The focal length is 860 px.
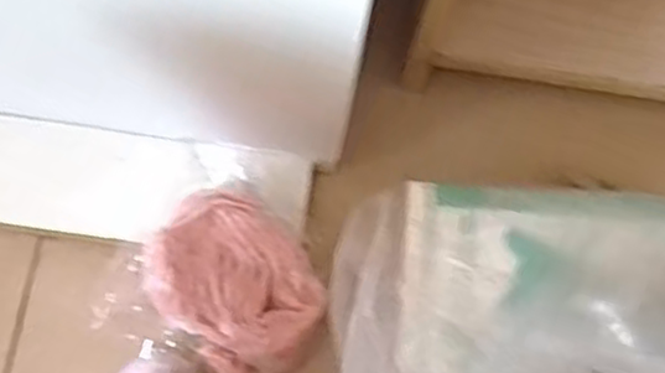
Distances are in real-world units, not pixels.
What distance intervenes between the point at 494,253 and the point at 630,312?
2.95 inches

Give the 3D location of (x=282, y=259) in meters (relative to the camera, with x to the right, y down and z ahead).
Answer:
(-0.033, 0.049, 0.574)

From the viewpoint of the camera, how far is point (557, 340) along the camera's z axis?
16.91 inches

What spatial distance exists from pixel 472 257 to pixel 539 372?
7.3cm

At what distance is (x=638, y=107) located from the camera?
0.685 metres

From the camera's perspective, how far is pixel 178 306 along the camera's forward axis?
550 mm

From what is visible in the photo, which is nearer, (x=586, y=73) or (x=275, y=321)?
(x=275, y=321)

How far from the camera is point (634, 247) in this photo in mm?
473

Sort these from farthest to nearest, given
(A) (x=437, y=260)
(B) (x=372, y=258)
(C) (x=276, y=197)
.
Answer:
(C) (x=276, y=197) → (A) (x=437, y=260) → (B) (x=372, y=258)

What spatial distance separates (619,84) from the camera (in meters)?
0.664

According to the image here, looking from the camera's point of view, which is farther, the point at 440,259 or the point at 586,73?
the point at 586,73

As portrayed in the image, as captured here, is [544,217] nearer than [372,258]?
No

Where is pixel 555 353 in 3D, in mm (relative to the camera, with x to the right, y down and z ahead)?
(109, 82, 426)

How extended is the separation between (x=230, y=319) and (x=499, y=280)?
0.605 feet

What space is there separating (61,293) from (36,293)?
19mm

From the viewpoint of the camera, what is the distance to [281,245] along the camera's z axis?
57.8 cm

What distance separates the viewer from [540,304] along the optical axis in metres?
0.444

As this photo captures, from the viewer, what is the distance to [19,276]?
603 millimetres

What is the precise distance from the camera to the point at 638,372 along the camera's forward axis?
409 millimetres

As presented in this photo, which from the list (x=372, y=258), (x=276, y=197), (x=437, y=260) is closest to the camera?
(x=372, y=258)

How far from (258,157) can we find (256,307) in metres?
0.110

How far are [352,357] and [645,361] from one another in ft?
0.470

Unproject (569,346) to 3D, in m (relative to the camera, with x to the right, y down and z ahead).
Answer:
(0.116, 0.078, 0.426)
